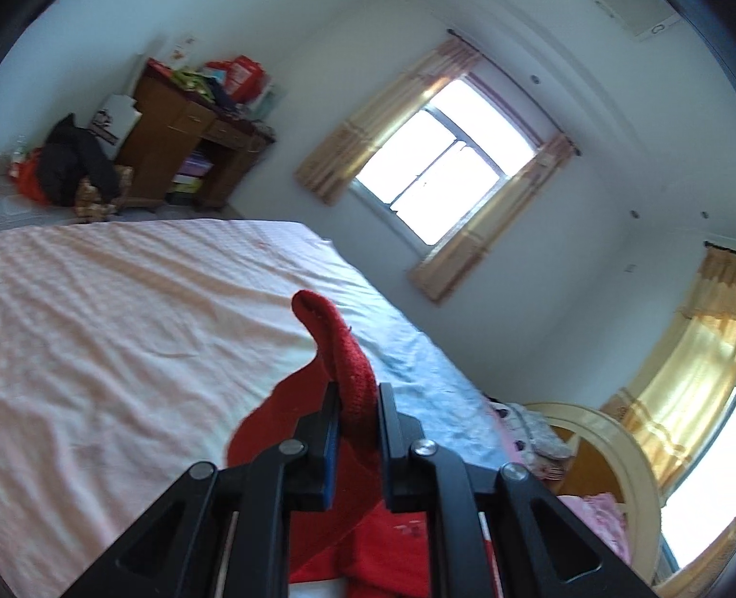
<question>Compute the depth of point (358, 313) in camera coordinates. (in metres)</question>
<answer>Approximately 0.961 m.</answer>
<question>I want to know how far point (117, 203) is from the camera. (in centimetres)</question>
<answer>Approximately 103.6 cm.</answer>
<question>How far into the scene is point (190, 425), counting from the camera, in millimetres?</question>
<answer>Approximately 239 mm.</answer>
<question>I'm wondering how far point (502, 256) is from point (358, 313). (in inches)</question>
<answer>Approximately 66.6 in.</answer>
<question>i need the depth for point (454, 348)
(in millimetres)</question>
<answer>Approximately 2341 mm.</answer>
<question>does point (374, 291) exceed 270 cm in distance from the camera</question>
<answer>No.</answer>
